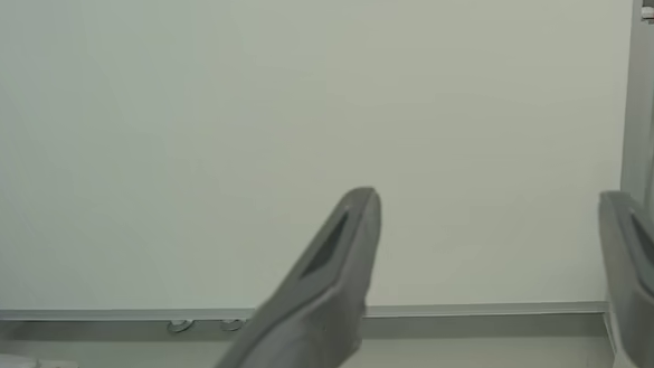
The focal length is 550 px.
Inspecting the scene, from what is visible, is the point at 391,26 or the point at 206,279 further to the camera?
the point at 206,279

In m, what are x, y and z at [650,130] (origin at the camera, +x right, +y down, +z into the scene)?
(0.364, -0.060, 0.557)

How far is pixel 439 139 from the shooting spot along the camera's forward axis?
62.8 cm

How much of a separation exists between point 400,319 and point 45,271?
497mm

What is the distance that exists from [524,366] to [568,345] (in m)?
0.072

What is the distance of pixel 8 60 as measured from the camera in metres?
0.720

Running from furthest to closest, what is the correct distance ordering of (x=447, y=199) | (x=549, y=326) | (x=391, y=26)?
(x=549, y=326) → (x=447, y=199) → (x=391, y=26)

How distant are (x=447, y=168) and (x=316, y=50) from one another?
0.659 ft

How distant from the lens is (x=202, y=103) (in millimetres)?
685

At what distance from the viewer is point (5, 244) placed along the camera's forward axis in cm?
86.1

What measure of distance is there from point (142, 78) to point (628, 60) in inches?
21.63

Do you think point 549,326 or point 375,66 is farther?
point 549,326

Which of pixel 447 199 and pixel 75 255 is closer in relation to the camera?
pixel 447 199

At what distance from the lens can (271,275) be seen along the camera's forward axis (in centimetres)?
78.2

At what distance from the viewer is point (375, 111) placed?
63.3cm

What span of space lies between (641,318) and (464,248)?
2.057ft

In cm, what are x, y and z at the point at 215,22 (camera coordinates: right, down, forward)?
(-11.7, -17.6, 63.5)

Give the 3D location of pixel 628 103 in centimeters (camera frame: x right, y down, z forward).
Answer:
(33.3, -8.9, 54.9)

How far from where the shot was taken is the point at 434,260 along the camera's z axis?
707mm

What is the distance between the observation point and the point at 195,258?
797mm

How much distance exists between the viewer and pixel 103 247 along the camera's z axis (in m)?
0.824

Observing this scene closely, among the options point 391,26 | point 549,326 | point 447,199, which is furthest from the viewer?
point 549,326

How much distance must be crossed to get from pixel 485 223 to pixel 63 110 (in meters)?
0.523
